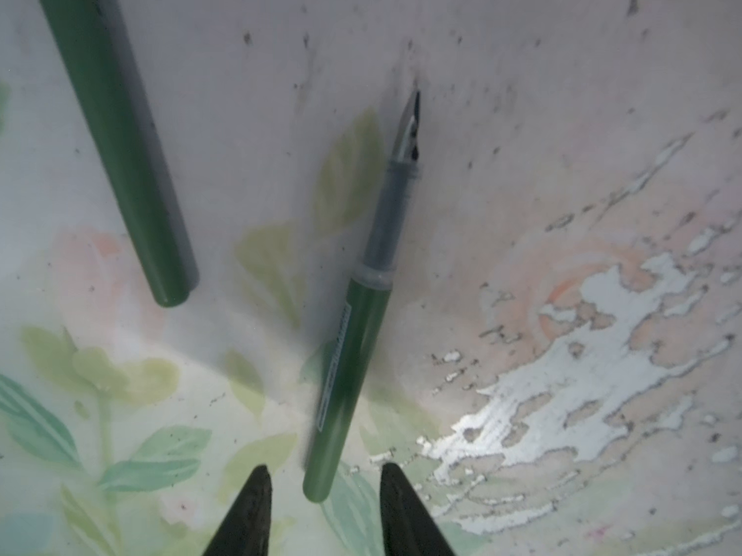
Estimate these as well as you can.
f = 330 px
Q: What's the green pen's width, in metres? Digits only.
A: 0.012
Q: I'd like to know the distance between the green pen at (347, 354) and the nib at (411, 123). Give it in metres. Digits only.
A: 0.061
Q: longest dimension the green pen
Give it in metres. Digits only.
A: 0.125
